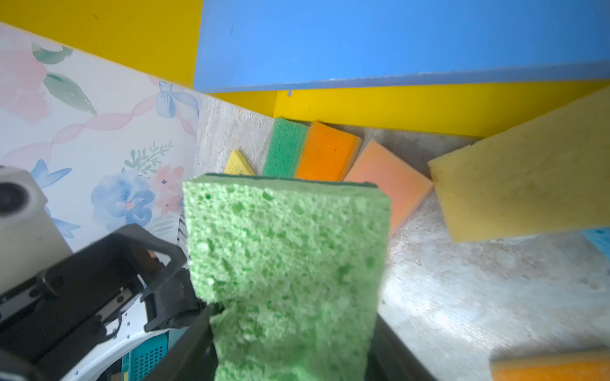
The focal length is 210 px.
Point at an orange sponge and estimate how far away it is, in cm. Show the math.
Position in the image: (380, 168)
Edge pixels: (356, 160), (413, 210)
Apparent size = √((413 - 356)² + (210 - 160)²) = 76 px
True size ≈ 7.2 cm
Distance = focal length × true size / apparent size = 210 × 7.2 / 76 = 19.9 cm
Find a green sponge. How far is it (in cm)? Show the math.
Position in the image: (289, 241)
Edge pixels: (191, 277), (381, 277)
Apparent size = 381 - 191 = 190 px
True size ≈ 6.7 cm
Distance = focal length × true size / apparent size = 210 × 6.7 / 190 = 7.4 cm
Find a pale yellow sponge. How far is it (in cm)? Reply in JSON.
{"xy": [238, 167], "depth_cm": 42.0}
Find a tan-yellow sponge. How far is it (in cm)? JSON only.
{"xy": [526, 183], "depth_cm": 14.4}
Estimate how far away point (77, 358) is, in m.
0.16
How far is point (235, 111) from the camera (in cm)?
45.8
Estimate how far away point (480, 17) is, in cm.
7.9
